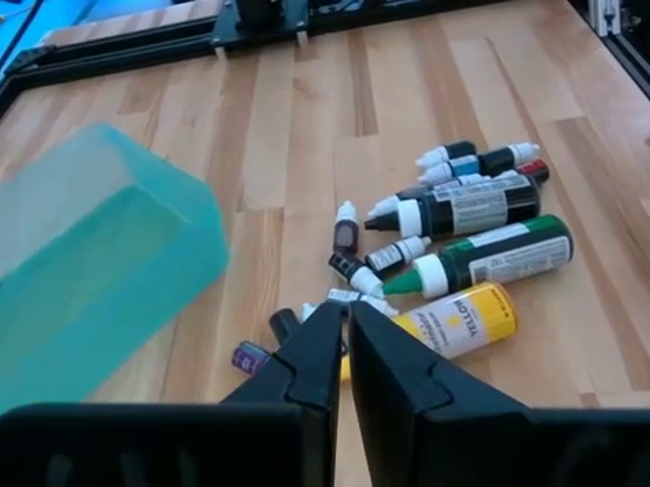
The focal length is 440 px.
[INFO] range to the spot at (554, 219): 0.284 meters
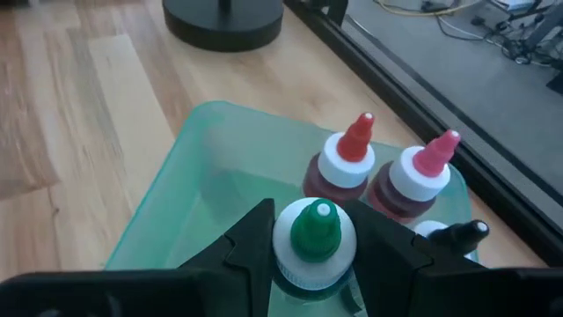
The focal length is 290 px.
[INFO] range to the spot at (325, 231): 0.079 meters
